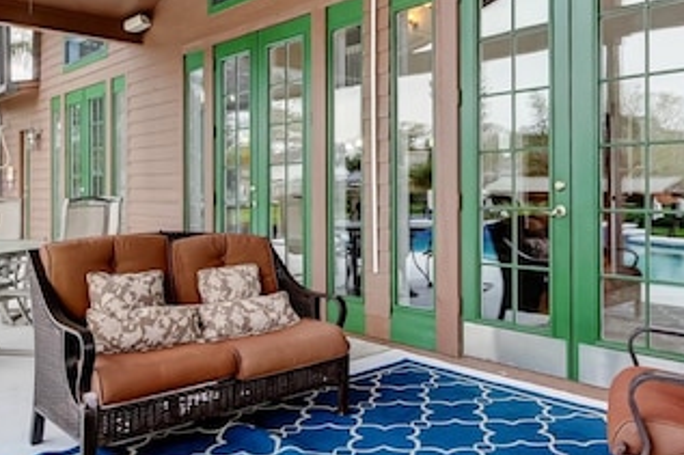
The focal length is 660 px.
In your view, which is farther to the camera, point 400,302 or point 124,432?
point 400,302

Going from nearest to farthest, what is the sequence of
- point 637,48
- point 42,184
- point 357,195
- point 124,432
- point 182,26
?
point 124,432 → point 637,48 → point 357,195 → point 182,26 → point 42,184

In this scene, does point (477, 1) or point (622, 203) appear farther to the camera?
point (477, 1)

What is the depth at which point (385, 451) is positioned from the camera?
2939 millimetres

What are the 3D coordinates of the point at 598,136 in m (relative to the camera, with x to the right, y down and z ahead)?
(1.42, -0.50, 3.55)

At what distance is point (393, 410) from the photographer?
3.49 metres

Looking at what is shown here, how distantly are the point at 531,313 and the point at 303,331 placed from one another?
1.49 m

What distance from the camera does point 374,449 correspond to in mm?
2969

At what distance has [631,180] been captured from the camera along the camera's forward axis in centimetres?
348

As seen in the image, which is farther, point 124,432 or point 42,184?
point 42,184

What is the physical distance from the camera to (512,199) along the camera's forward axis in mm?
4056

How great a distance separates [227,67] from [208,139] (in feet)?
2.59

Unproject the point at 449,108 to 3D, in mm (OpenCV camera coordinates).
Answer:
(729, -798, 4336)

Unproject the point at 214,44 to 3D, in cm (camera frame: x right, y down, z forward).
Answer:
(-130, -191, 682)

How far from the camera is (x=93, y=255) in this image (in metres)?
3.28

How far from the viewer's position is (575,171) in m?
3.67

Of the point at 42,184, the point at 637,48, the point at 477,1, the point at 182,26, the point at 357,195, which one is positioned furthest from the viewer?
the point at 42,184

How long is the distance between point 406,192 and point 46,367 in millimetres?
2636

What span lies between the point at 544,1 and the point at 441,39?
31.0 inches

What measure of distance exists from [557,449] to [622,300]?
1.04 m

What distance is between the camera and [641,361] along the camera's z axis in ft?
11.2

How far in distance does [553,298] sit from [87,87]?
25.7 feet

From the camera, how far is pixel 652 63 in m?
3.35
